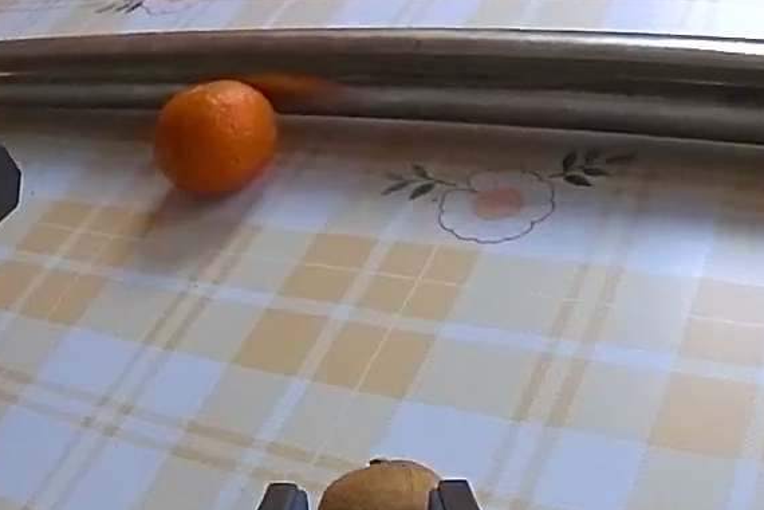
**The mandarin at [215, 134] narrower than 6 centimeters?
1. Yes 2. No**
1. Yes

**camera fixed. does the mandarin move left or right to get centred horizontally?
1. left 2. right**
2. right

